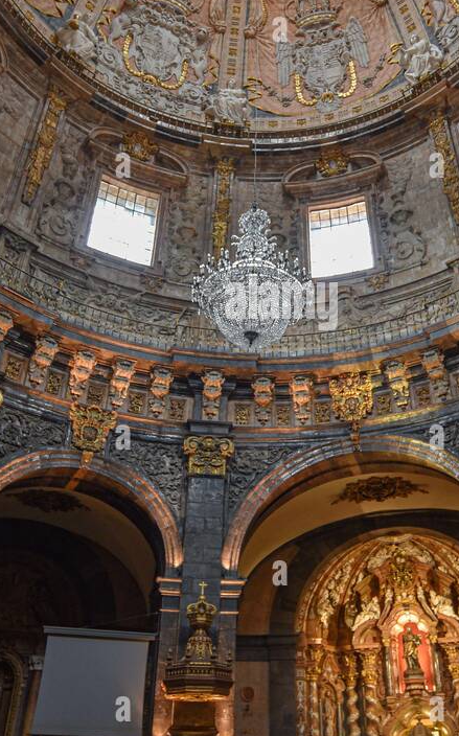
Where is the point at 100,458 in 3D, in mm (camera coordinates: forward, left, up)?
(15972, 2617, -1847)

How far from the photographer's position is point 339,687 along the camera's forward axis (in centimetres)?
1915

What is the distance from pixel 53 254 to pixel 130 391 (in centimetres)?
371

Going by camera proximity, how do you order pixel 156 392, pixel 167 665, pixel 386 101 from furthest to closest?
pixel 386 101 → pixel 156 392 → pixel 167 665

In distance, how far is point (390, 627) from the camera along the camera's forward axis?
771 inches

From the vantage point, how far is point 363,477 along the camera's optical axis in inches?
679

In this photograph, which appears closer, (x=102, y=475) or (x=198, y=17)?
(x=102, y=475)

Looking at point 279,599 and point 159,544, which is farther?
point 279,599

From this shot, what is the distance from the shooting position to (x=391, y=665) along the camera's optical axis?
19.4 meters

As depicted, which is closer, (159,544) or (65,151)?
(159,544)

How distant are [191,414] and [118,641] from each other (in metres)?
4.95

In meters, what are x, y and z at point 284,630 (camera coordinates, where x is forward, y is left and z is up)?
(18.96, -1.39, -6.48)

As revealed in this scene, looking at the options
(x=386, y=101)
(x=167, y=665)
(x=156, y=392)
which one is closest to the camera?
(x=167, y=665)

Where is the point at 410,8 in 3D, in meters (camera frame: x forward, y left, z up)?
(20.58, -5.00, 9.92)

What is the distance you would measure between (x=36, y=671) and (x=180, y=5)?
18.1 meters

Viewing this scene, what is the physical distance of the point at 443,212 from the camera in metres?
18.2

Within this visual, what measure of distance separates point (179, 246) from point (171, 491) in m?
6.69

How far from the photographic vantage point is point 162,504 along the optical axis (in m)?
16.0

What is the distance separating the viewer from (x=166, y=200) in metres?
20.3

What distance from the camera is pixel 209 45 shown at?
22227mm

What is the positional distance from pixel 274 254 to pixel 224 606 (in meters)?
8.49

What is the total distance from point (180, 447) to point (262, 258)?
4509 mm

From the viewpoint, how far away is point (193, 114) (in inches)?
830
